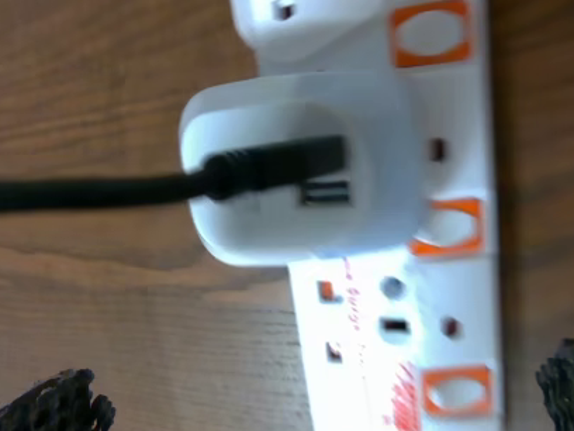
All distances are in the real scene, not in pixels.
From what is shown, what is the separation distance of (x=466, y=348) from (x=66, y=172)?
0.199m

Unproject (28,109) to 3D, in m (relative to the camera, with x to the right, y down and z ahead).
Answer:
(-0.128, -0.053, 0.230)

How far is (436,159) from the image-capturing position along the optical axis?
0.421 feet

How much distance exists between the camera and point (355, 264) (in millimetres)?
148

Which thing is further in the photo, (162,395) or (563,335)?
(162,395)

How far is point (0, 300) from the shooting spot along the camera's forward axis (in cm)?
28.1

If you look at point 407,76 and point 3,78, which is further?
point 3,78

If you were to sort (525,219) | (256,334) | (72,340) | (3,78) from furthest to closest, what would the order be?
(72,340)
(3,78)
(256,334)
(525,219)

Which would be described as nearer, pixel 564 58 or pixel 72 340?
pixel 564 58

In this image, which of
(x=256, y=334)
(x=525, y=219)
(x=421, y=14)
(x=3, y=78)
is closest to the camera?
(x=421, y=14)

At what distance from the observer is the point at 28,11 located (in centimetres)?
21.5

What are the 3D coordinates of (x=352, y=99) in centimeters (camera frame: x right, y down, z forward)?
(1.5, -2.6, 10.3)

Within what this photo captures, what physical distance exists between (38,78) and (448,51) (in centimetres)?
19.2

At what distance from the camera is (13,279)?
27.0cm

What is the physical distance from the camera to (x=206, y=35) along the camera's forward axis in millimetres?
180

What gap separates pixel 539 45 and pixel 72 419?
0.500ft

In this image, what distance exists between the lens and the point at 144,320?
0.762 feet

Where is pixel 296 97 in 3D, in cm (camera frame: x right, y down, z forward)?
(0.2, -2.7, 10.5)

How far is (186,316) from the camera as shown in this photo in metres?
0.219

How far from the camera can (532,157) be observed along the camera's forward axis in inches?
5.59

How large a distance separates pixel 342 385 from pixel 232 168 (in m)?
0.115

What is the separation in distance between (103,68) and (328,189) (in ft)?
0.472

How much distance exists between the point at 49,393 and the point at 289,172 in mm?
59
